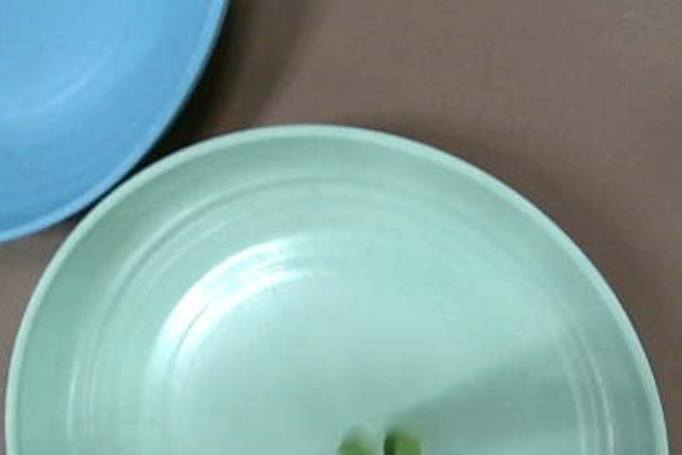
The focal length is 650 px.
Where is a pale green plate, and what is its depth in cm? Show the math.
Position in the image: (287, 289)
Opposite edges: (9, 395), (656, 395)
Size in pixels = 656 - 9 = 647 px
True size ~ 19.2 cm
Depth = focal length * true size / size in pixels = 650 * 19.2 / 647 = 19.3 cm
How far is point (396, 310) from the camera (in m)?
0.201
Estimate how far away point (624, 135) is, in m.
0.189
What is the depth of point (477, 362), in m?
0.199
